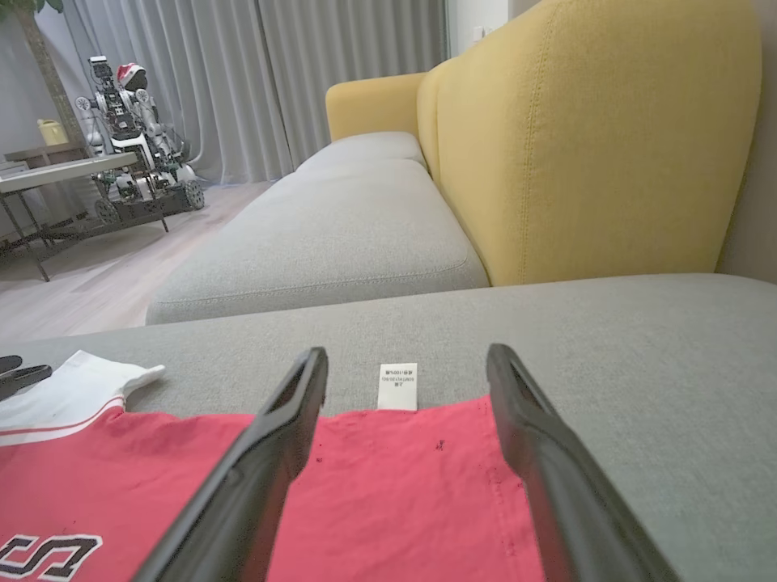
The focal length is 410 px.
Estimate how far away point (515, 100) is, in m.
0.50
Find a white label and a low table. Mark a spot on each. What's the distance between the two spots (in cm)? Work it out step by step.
White label: pixel (397, 385), depth ~ 28.4 cm
Low table: pixel (44, 173), depth ~ 175.0 cm
Difference in the image plane ~ 169.2 cm
Depth difference = 175.0 - 28.4 = 146.6 cm
Straight-line distance = sqrt(difference in the image plane**2 + depth difference**2) = sqrt(169.2**2 + 146.6**2) = 223.9 cm
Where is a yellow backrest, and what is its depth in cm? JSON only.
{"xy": [586, 145], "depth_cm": 47.9}
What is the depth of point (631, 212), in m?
0.51
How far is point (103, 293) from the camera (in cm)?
158.3
